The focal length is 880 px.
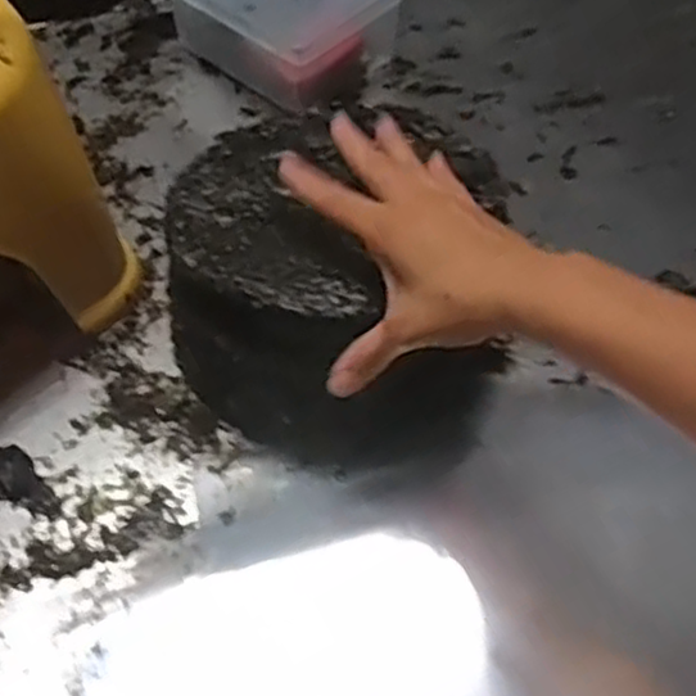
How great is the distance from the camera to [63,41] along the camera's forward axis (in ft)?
2.778

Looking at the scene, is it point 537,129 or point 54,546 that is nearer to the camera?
point 54,546

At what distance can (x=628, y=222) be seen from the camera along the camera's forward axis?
0.698m

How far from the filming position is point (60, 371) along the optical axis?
0.599m

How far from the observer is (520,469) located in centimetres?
55.1

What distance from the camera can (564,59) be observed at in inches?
33.42

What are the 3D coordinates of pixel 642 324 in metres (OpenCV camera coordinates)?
(0.120, -0.009, 0.381)

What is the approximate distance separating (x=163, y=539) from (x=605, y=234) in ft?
1.313

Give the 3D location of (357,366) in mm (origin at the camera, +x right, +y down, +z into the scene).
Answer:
(4, 11, 476)

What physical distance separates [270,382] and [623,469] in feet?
0.723

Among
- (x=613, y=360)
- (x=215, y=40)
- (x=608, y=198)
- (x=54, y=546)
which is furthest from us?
(x=215, y=40)

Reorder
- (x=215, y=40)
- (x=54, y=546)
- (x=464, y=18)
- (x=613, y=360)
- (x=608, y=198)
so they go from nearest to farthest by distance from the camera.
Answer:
(x=613, y=360) → (x=54, y=546) → (x=608, y=198) → (x=215, y=40) → (x=464, y=18)

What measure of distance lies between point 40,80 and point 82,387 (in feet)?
0.656

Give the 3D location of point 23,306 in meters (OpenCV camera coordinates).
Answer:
(-0.245, -0.031, 0.647)

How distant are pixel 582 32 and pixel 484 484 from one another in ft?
1.632

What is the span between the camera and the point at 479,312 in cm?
42.6

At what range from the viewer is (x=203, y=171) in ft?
1.900

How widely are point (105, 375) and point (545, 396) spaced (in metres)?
0.293

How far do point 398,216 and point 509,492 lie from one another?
193 millimetres

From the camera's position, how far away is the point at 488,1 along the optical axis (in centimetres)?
89.1

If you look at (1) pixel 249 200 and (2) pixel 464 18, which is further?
(2) pixel 464 18

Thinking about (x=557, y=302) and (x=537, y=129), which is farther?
(x=537, y=129)

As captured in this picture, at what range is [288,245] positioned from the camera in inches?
20.62
